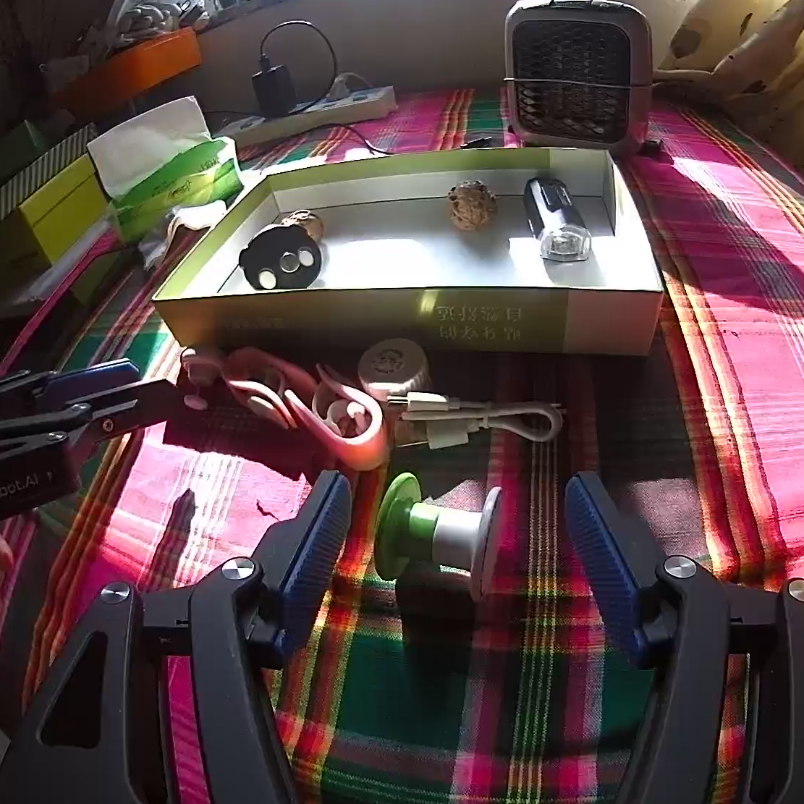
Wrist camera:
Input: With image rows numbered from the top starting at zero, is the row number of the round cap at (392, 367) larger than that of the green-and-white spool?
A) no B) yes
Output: A
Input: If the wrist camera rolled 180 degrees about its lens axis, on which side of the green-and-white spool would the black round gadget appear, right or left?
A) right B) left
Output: A
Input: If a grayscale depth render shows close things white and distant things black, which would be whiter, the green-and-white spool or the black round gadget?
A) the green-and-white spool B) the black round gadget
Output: A
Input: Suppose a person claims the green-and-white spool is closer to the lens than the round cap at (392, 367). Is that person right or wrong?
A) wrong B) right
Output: B
